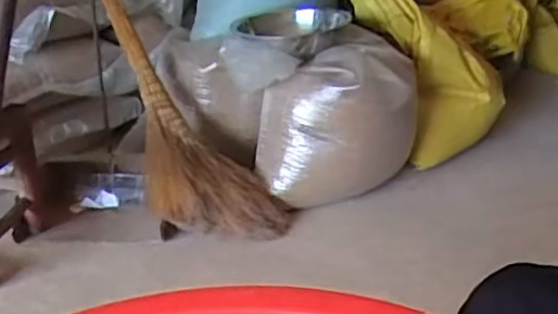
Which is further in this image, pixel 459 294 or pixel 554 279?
pixel 459 294

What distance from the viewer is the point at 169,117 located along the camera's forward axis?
1.53 meters

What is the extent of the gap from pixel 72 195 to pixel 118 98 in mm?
380

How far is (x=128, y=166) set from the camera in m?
1.64

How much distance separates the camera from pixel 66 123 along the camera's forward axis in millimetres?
1735

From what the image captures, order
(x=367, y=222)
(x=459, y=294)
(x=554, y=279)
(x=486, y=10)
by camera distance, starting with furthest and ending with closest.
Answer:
(x=486, y=10)
(x=367, y=222)
(x=459, y=294)
(x=554, y=279)

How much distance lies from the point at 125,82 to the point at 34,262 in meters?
0.55

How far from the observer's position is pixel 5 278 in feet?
4.42

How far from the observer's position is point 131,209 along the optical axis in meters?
1.56

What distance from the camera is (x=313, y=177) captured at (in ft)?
5.08

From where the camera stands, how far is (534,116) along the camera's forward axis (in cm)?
207.3

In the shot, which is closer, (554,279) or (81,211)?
(554,279)

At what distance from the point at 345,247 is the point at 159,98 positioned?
1.759 ft

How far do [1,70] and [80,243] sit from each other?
42.1cm

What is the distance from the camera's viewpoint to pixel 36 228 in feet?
4.81

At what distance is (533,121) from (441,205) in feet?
1.93

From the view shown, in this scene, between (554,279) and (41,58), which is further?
(41,58)

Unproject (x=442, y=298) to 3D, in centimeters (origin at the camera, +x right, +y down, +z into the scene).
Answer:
(32.4, 27.9, 135.0)

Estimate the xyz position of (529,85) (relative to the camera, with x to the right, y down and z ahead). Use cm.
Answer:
(90.2, -25.9, 242.4)

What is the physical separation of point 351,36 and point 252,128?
34.8cm

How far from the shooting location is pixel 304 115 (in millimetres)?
1504

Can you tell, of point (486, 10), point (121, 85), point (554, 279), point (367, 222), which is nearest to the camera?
point (554, 279)

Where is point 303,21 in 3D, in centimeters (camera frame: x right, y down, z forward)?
(6.1, -34.1, 168.2)
